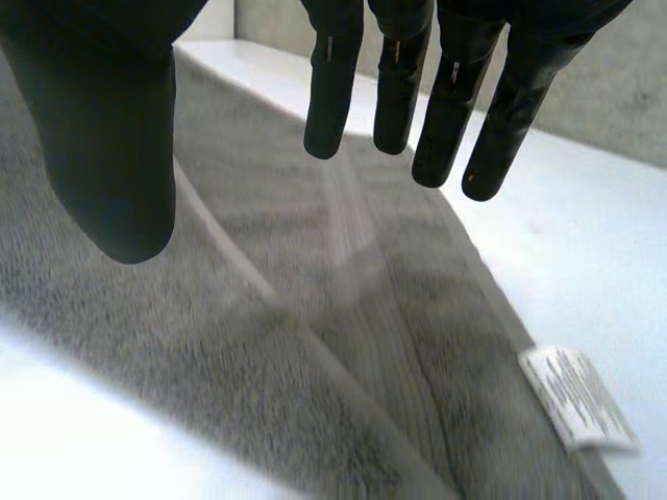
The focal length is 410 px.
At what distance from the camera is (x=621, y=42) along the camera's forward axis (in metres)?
0.517

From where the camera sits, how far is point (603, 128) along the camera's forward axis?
1.840 ft

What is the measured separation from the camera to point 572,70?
22.04 inches

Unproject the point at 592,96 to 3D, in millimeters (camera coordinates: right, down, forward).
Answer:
(359, -206, 556)

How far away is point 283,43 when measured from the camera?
2.805 feet

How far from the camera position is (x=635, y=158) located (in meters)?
0.550

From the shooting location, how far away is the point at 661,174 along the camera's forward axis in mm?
531

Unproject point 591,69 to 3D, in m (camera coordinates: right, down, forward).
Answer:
(0.352, -0.239, 0.546)

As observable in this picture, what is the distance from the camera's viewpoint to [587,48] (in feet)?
1.774

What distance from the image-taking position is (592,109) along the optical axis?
0.561 meters

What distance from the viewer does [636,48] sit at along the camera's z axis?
511 millimetres
